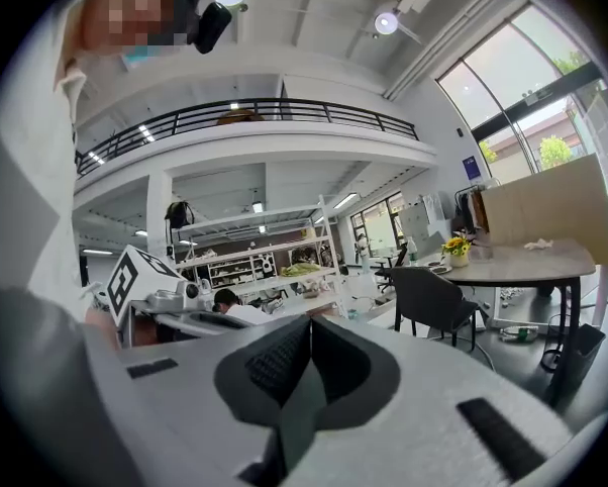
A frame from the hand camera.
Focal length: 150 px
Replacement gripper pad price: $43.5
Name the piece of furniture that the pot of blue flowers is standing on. The flowers are yellow; they're on a table.
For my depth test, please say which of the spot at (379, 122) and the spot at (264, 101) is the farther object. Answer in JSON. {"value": "spot at (379, 122)"}
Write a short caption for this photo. A fisheye view past a gripper shows a bright, high-ceilinged workspace with a mezzanine and large windows.
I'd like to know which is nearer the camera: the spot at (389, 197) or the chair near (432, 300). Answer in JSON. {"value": "chair near (432, 300)"}
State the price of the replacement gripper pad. $43.5
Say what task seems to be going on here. Unclear; the gripper isn't holding anything.
